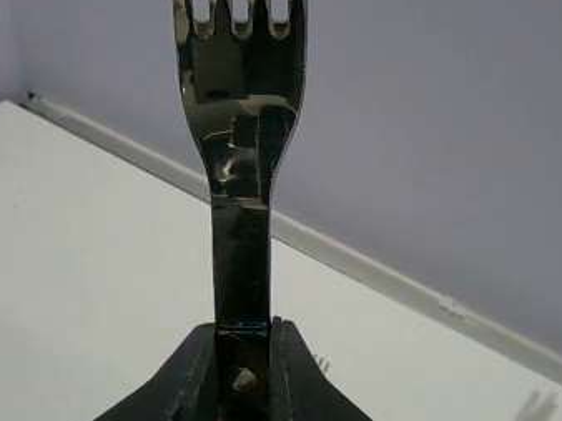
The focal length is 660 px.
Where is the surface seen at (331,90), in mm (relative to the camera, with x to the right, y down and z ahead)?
(46, -110, 617)

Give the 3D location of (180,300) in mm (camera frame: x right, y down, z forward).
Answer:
(-93, 83, 602)

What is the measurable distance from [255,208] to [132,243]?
548mm

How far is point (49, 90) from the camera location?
0.874 meters

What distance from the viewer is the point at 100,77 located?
800 mm

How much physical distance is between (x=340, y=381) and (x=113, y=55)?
0.458m

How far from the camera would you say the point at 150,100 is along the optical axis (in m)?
0.769

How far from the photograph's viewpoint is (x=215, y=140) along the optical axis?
0.410 feet

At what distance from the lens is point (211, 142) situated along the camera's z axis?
0.125 m

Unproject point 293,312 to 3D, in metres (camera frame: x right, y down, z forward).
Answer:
(0.011, 0.094, 0.606)

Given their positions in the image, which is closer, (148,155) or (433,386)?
(433,386)

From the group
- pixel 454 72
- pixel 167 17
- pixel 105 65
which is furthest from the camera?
pixel 105 65

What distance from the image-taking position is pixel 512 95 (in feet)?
1.706

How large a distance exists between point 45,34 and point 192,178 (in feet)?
0.872

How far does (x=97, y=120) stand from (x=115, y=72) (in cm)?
9.0

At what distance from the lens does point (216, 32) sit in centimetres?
12.0

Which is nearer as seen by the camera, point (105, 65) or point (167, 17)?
point (167, 17)

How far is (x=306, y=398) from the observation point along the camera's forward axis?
0.096 meters

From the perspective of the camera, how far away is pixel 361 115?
612 mm

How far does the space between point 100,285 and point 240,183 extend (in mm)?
511

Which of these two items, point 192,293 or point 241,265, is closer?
point 241,265

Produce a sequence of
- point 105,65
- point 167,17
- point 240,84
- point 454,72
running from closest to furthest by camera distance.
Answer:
point 240,84 → point 454,72 → point 167,17 → point 105,65

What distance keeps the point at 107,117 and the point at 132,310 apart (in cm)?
33.0
